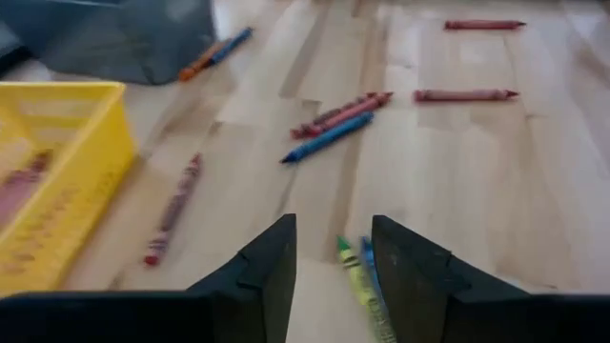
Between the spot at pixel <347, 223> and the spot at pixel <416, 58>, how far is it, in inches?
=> 8.7 in
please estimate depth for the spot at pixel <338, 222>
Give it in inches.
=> 8.0 in
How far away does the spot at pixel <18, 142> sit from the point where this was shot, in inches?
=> 9.6 in
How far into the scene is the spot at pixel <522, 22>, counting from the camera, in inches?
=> 14.3 in
